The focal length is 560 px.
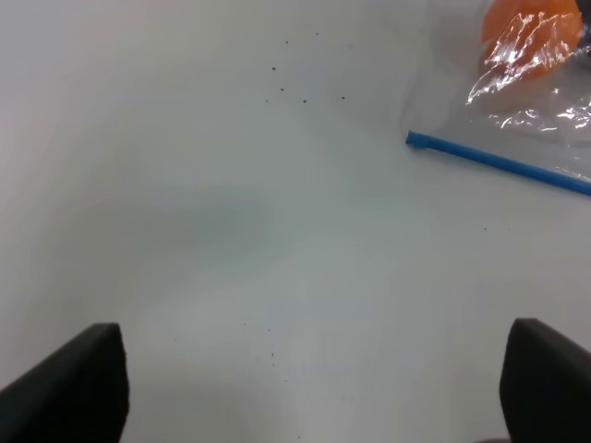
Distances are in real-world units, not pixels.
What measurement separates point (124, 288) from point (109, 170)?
10.9 cm

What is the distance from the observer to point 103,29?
0.53 m

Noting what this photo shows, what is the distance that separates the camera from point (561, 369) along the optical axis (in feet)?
0.33

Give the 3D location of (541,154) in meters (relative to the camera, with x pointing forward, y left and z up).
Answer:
(0.471, -0.201, 0.059)

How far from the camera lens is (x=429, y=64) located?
0.52m

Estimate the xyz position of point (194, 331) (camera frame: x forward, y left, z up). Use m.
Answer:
(0.375, 0.071, -0.071)

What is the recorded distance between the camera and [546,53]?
483 mm

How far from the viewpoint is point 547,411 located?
99 mm

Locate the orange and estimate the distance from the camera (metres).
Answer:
[530,41], 0.483 metres

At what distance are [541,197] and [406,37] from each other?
20.0 cm

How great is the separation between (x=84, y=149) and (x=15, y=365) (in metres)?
0.18

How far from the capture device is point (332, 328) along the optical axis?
0.38 metres

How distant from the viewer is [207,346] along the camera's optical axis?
1.211 feet

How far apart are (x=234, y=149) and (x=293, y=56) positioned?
0.383 ft

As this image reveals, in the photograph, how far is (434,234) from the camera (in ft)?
1.39
